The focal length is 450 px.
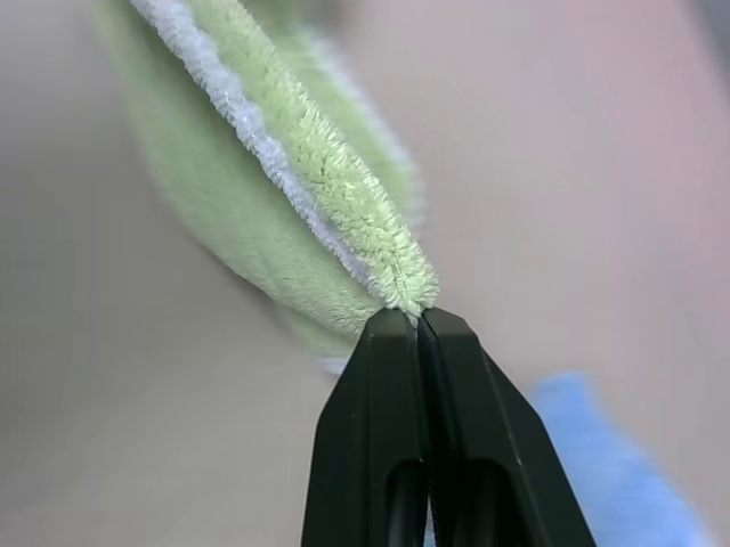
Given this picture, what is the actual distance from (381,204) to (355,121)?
12.5cm

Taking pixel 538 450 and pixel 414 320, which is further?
pixel 414 320

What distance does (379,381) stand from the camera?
0.228 feet

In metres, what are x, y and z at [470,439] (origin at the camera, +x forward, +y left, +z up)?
(0.060, -0.015, -0.022)

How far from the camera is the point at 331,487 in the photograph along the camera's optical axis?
0.06m

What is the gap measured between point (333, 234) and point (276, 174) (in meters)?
0.02

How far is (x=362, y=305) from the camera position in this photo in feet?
0.36

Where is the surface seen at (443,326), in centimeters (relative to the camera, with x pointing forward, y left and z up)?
(8.3, -1.5, -1.0)

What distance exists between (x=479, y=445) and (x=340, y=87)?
0.612 feet

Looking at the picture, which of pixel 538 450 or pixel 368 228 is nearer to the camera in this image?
pixel 538 450

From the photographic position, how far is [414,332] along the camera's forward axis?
85mm

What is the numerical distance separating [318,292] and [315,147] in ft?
0.12

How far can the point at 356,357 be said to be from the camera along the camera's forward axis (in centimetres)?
7.8

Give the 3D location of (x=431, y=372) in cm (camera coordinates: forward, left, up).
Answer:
(7.4, -1.2, -1.6)

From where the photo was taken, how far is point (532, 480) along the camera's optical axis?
58 mm

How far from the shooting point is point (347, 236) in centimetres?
9.6

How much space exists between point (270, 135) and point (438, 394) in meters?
0.07

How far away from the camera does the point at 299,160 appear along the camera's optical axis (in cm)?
9.6

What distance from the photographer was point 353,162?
0.319ft

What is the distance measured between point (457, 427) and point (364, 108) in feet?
0.59
